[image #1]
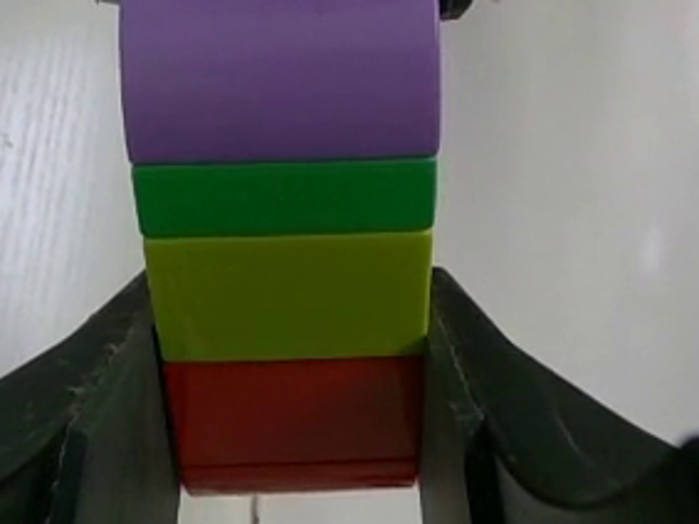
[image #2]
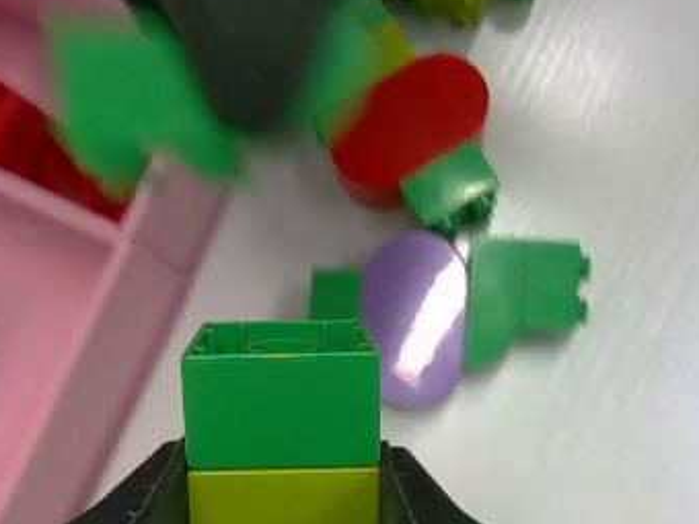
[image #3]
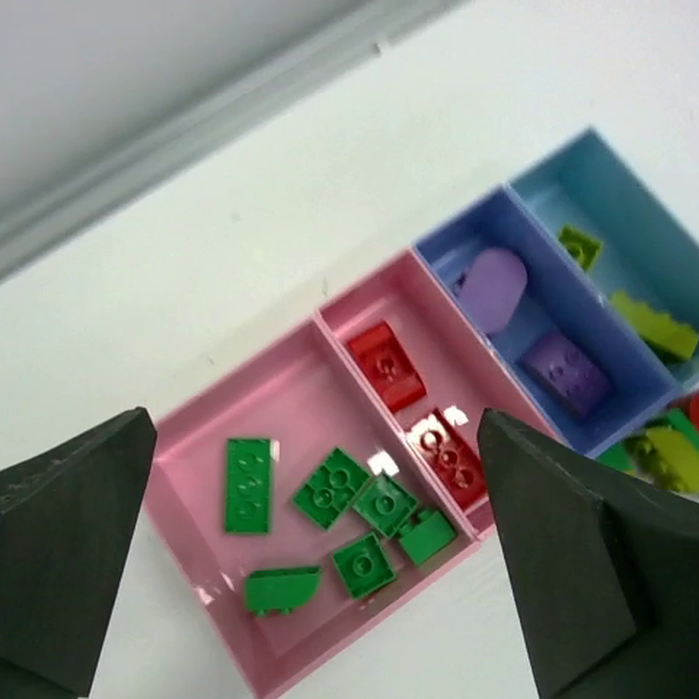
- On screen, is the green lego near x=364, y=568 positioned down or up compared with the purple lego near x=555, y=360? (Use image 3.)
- Down.
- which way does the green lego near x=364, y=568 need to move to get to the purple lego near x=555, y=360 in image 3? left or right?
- Right.
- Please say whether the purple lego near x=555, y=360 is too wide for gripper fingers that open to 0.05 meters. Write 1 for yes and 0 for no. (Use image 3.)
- 0
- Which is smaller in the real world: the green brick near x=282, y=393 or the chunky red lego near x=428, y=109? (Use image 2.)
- The green brick.
